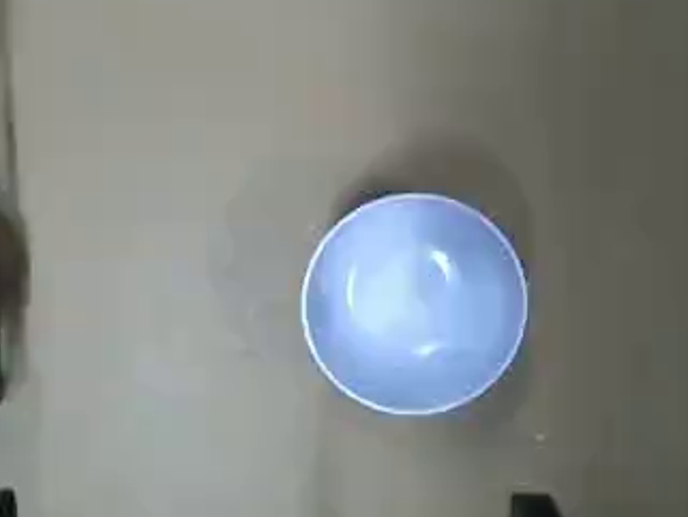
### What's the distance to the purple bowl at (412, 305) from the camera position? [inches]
21.4

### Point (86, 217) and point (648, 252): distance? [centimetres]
37.2

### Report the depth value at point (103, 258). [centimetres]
55.4

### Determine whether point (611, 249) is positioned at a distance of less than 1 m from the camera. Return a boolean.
True

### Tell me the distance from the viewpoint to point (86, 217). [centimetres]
55.0

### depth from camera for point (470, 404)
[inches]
22.3

